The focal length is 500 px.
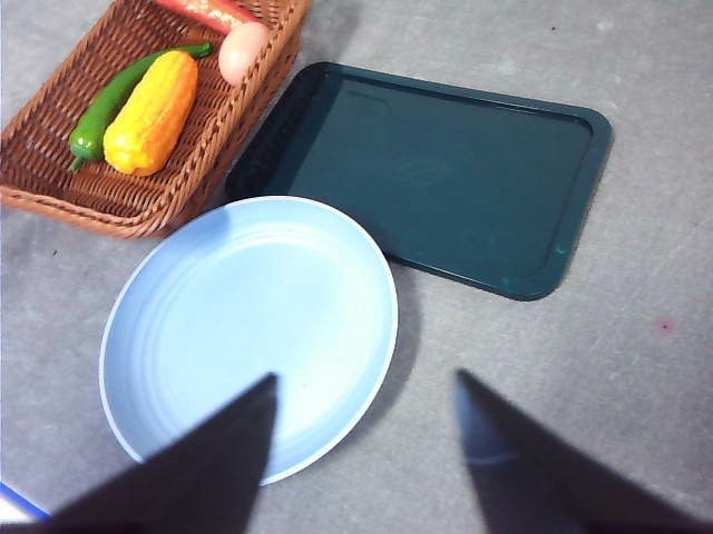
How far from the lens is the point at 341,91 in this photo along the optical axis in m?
0.432

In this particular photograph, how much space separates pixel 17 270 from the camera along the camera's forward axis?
41.1 cm

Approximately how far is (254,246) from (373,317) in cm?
11.1

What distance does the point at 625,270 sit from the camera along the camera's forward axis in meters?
0.312

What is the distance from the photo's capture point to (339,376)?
0.316 metres

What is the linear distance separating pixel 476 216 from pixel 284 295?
14.4 centimetres

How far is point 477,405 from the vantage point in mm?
100

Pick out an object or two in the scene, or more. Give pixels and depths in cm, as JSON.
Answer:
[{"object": "dark tray", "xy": [429, 171], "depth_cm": 37.4}]

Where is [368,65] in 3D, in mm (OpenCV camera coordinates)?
(2, -177, 443)

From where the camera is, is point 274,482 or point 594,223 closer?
point 274,482

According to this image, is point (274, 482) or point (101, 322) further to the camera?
point (101, 322)

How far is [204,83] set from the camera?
45.3 centimetres

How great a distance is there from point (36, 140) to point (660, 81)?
49.3 cm

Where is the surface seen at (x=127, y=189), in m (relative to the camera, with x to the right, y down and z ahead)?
(-0.196, -0.063, 0.416)

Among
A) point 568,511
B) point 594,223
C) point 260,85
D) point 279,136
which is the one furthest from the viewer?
point 279,136

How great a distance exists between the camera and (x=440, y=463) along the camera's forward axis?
28.2cm

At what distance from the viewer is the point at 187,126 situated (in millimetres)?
436

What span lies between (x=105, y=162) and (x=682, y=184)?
44.5 cm
